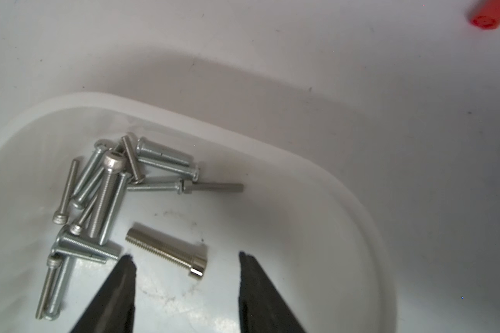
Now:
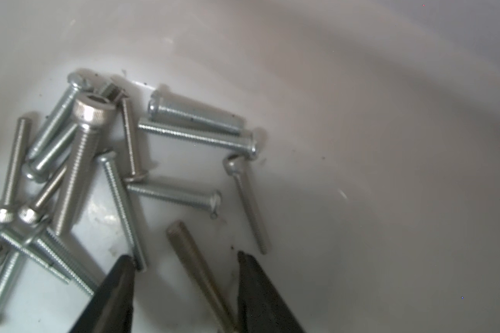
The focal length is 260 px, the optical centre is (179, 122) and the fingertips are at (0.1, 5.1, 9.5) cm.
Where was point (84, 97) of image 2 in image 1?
[108, 153]
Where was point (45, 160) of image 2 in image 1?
[84, 194]
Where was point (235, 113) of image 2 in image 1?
[186, 153]
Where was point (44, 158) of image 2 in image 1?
[83, 193]
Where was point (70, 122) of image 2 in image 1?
[99, 167]
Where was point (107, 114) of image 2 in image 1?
[121, 163]
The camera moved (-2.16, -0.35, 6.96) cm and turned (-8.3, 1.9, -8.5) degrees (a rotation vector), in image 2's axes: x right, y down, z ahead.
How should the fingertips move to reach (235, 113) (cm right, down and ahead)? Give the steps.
Same point in image 1: (186, 153)
Lens distortion: small
Without the rotation = (186, 153) rotated by (8.3, -1.9, 8.5) degrees = (176, 115)
Shift in x = 176 - 235 = -59 px
Pixels from centre = 176 - 179 = -3 px
Depth = (focal length × move right - pixels from centre × move ahead) / shift = (260 × (-2.16) - (-3) × 6.96) / (-59) = (-561.6 - (-20.88)) / (-59) = -540.72 / (-59) = 9.2 cm
Right of the camera = (x - centre x) × depth / focal length = (235 - 179) × 9.2 / 260 = 2.0 cm
Down from the camera = (y - centre y) × depth / focal length = (113 - 122) × 9.2 / 260 = -0.3 cm
Offset = (right, down, depth) - fingertips = (2.0, -0.3, 9.2) - (0.1, 5.1, 9.5) = (1.9, -5.4, -0.3) cm
If I closed now, would that point be between the fingertips? no
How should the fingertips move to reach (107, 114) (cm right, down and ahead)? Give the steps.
Same point in image 1: (121, 163)
Lens distortion: small
Without the rotation = (121, 163) rotated by (8.3, -1.9, 8.5) degrees = (110, 116)
Shift in x = 110 - 107 = 3 px, too small to triangulate
Depth ≈ 9.0 cm
Right of the camera = (x - centre x) × depth / focal length = (107 - 179) × 9.0 / 260 = -2.5 cm
Down from the camera = (y - centre y) × depth / focal length = (114 - 122) × 9.0 / 260 = -0.3 cm
Offset = (right, down, depth) - fingertips = (-2.5, -0.3, 9.0) - (0.1, 5.1, 9.5) = (-2.6, -5.4, -0.5) cm
If I closed now, would that point be between the fingertips? no
